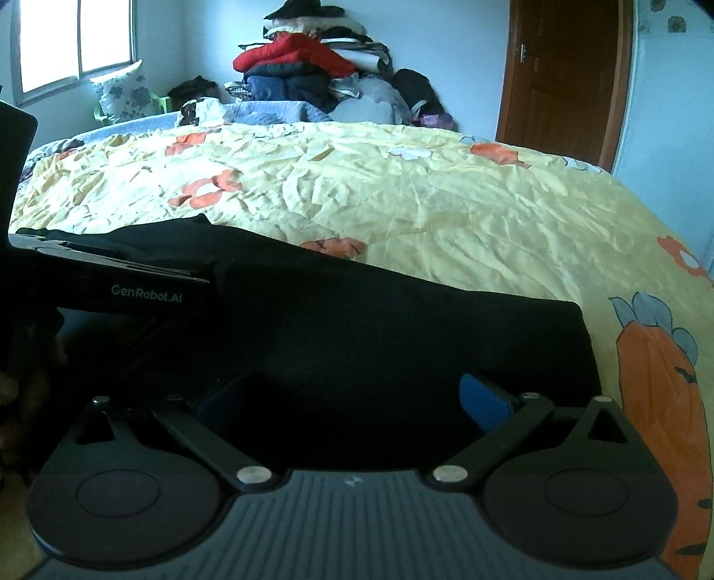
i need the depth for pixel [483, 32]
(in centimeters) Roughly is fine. 151 centimeters
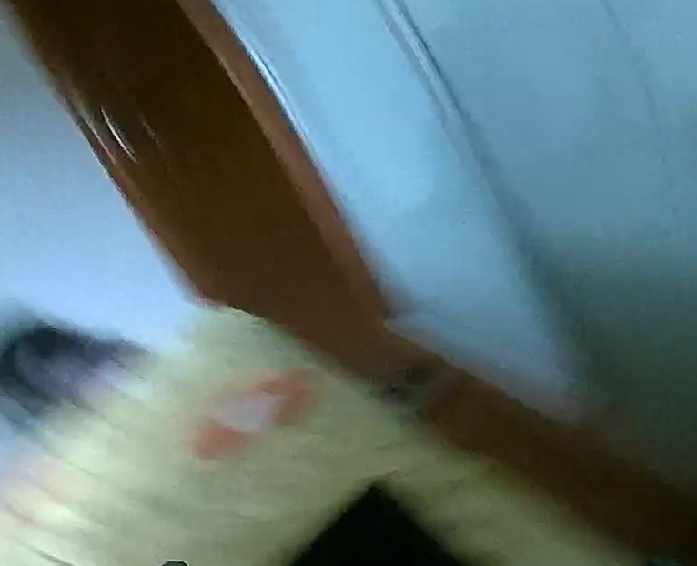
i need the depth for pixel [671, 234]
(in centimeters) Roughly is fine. 46 centimeters
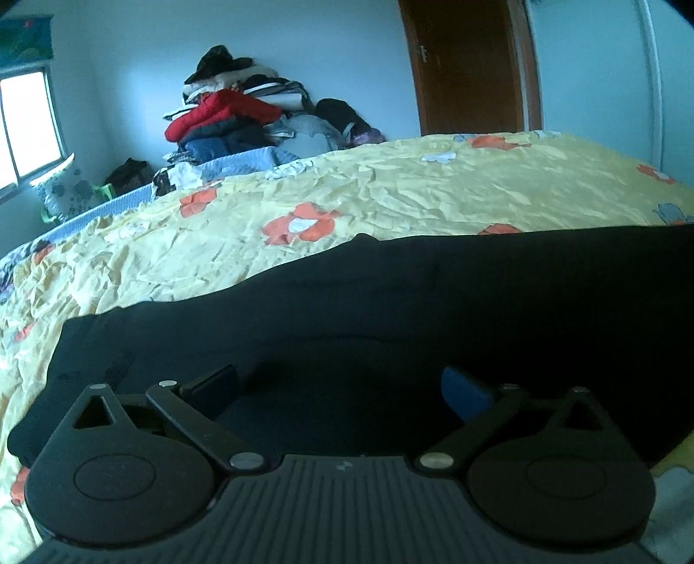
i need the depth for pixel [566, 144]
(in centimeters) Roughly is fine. 45 centimeters
